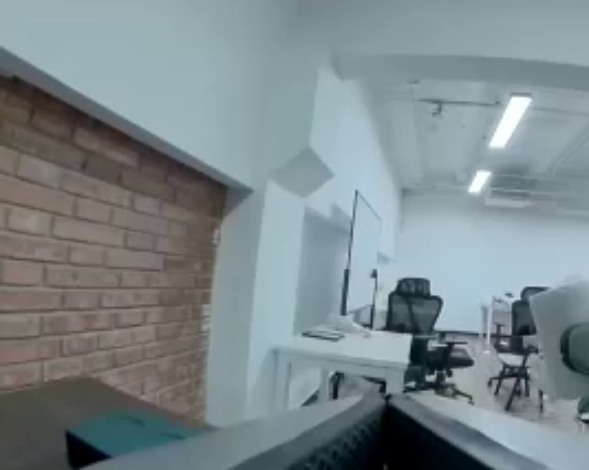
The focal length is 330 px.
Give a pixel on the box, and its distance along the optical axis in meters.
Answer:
(137, 435), 0.500 meters

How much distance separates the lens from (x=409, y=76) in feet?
5.101

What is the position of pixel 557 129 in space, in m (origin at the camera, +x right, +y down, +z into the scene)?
(3.106, -1.330, 3.109)

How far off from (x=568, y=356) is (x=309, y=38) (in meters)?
1.655

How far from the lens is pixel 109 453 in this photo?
0.434 meters

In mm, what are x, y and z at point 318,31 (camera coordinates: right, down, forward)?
(82, -1026, 1544)

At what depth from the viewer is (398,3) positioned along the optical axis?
141.9 cm

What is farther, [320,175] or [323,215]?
[323,215]

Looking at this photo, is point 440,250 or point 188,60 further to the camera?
point 440,250

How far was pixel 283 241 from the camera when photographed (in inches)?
62.04

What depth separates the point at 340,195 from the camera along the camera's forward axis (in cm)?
254.2

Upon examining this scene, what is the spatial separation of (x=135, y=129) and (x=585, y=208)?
5374mm

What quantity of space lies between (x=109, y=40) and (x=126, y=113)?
0.180 meters

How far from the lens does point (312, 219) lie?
219.7cm

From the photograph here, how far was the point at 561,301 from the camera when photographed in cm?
14.0

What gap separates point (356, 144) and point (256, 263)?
188.4cm

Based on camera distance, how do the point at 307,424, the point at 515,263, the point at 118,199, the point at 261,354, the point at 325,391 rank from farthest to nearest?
the point at 515,263 > the point at 325,391 > the point at 261,354 > the point at 118,199 > the point at 307,424

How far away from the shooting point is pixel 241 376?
4.383ft
